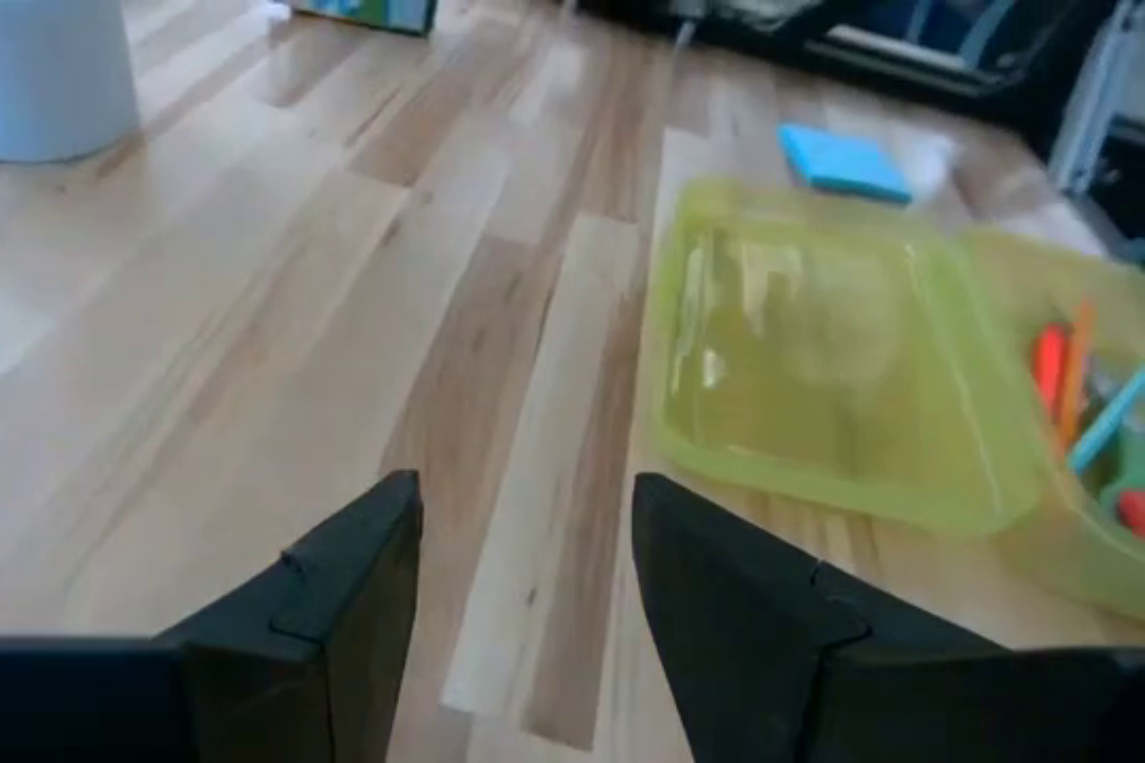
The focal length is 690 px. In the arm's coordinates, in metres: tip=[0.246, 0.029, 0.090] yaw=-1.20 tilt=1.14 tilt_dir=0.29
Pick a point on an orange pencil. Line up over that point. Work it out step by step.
Orange pencil: pixel (1080, 338)
Where the gripper would land: (450, 727)
Offset right in the image ≈ 0.335 m
Offset up in the image ≈ 0.210 m
Image right, in the arm's axes = (cos(yaw), sin(yaw)) = (cos(-1.20), sin(-1.20)) = (0.362, -0.932)
Image up, in the arm's axes = (-sin(yaw), cos(yaw)) = (0.932, 0.362)
Move = offset right × image right + offset up × image up = 0.335 × (0.362, -0.932) + 0.210 × (0.932, 0.362) = (0.317, -0.236) m
New position = tip + move = (0.246, 0.029) + (0.317, -0.236) = (0.563, -0.207) m
Distance to move = √(0.317² + (-0.236)²) = 0.395 m
Already lined up (within 0.02 m)? 0.395 ≥ 0.02, so no
